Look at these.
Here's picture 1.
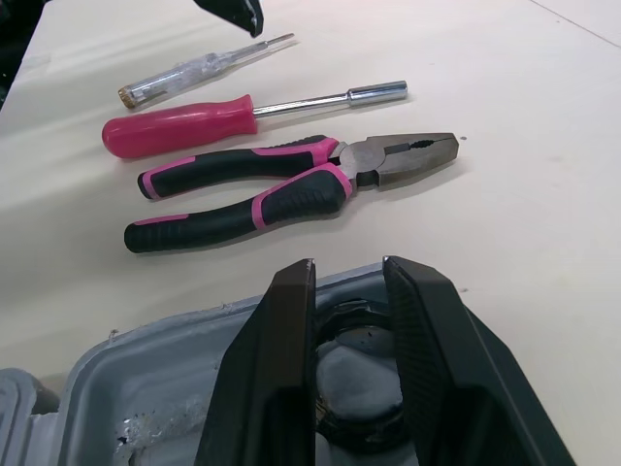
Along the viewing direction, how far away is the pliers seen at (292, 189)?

Its depth is about 6.6 inches.

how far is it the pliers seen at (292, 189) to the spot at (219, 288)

It comes to 2.1 inches.

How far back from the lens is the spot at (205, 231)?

It's about 6.6 inches away.

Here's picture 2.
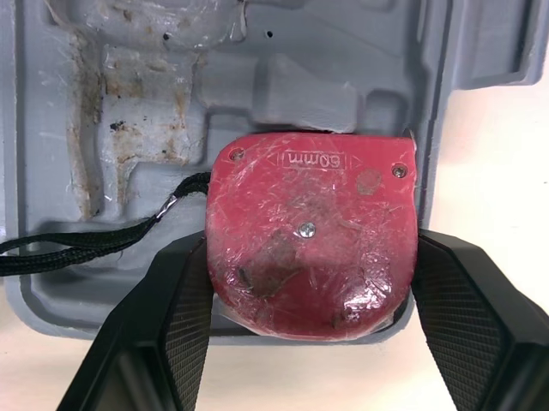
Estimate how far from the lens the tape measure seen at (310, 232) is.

Depth: 3.4 inches.

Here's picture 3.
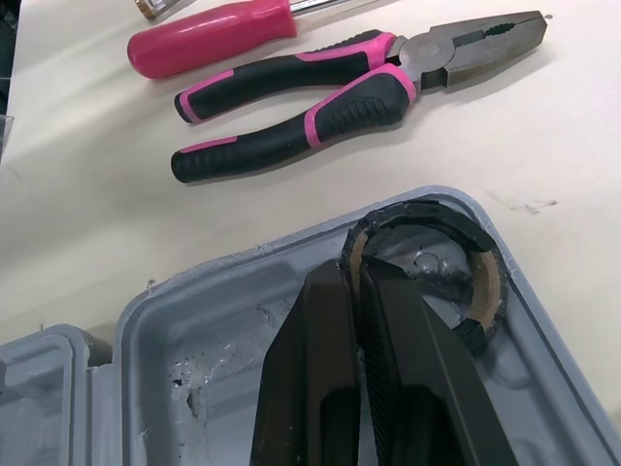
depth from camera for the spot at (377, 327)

It's roughly 2.8 inches from the lens.

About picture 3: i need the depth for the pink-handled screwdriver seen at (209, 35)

I'd estimate 7.4 inches.

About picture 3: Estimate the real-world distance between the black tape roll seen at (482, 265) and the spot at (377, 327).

Roughly 1.8 inches in a straight line.

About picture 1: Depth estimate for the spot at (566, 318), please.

Somewhere near 5.2 inches.

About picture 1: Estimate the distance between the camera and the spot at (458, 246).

Close to 6.2 inches.

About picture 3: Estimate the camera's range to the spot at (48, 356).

It's roughly 5.1 inches from the lens.

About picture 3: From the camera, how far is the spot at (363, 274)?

About 3.5 inches.

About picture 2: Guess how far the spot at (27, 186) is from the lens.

Depth: 3.7 inches.

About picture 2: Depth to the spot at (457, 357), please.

Depth: 2.9 inches.

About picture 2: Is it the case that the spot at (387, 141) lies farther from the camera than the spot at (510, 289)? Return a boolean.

true

